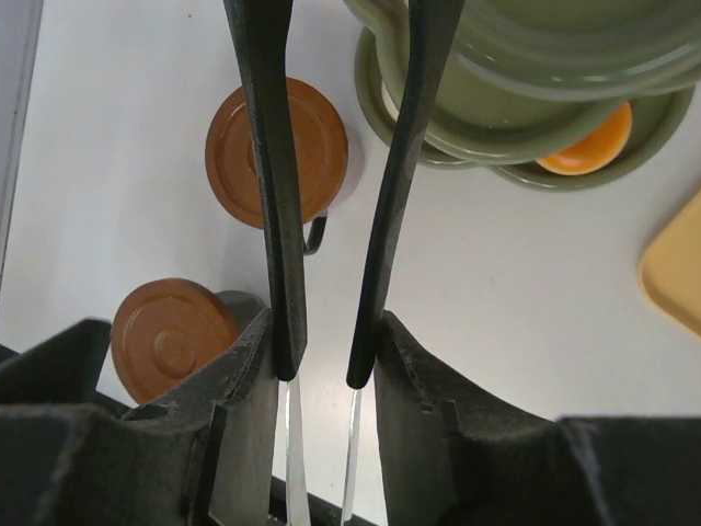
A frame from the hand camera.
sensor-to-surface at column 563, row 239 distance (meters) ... 0.383
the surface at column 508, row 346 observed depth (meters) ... 0.402
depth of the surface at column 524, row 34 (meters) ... 0.152
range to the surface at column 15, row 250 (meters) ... 0.537
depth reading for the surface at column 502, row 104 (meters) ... 0.262
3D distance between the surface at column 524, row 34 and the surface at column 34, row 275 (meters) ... 0.576
